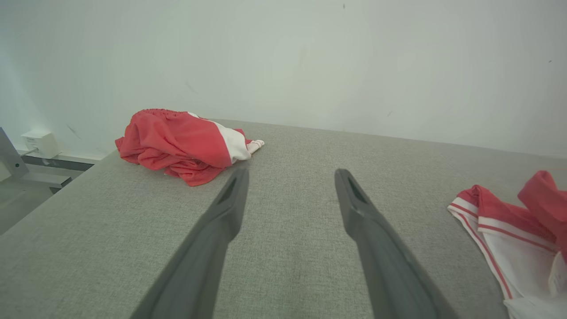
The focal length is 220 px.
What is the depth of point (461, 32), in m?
0.497
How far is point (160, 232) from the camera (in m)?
0.224
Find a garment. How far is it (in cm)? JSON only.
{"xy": [174, 141], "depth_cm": 25.6}
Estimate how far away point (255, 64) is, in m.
0.581
